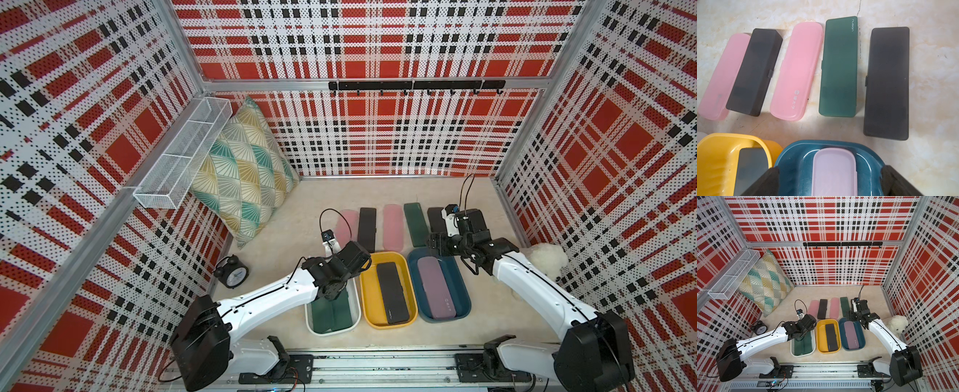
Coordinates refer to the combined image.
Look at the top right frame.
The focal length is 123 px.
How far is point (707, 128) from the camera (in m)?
0.31
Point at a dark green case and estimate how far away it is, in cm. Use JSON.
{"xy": [838, 65], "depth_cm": 25.0}
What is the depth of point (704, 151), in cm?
23.0
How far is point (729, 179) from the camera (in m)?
0.27
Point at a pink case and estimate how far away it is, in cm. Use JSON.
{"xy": [797, 71], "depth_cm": 27.4}
